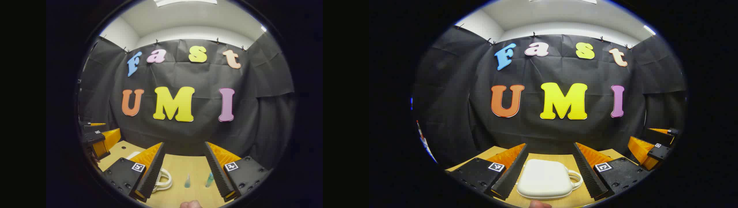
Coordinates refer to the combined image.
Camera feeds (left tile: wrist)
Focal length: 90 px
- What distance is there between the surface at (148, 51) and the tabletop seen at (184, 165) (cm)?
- 132.7 cm.
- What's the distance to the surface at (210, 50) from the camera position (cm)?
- 74.6 cm.
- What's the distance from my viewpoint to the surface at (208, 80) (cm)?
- 76.5 cm.
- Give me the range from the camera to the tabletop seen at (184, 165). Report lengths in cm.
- 67.0 cm.
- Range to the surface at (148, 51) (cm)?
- 80.9 cm.
